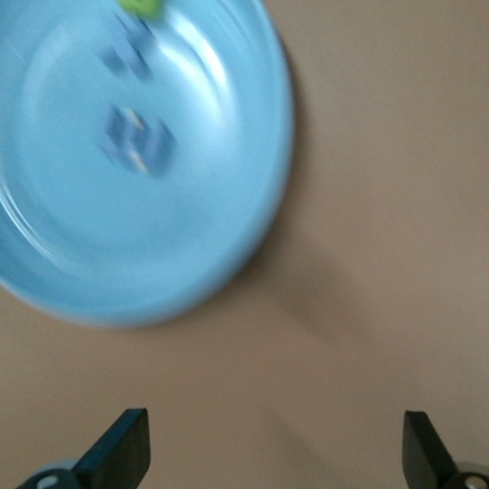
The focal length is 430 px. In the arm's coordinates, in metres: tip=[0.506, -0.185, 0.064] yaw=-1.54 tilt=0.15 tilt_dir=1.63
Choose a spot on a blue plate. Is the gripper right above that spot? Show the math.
Blue plate: at (97, 238)
Spot straight below the gripper: (304, 374)
Gap right in the image ≈ -0.111 m
Gap up in the image ≈ 0.075 m
Image right, in the arm's axes = (cos(yaw), sin(yaw)) = (cos(-1.54), sin(-1.54)) = (0.031, -1.000)
Image up, in the arm's axes = (-sin(yaw), cos(yaw)) = (1.000, 0.031)
Move = gap right × image right + gap up × image up = -0.111 × (0.031, -1.000) + 0.075 × (1.000, 0.031) = (0.072, 0.113) m
Goal = tip + move = (0.506, -0.185) + (0.072, 0.113) = (0.578, -0.072) m
Length of the move = √(0.072² + 0.113²) = 0.134 m
Lined up (within 0.02 m)? 0.134 ≥ 0.02, so no
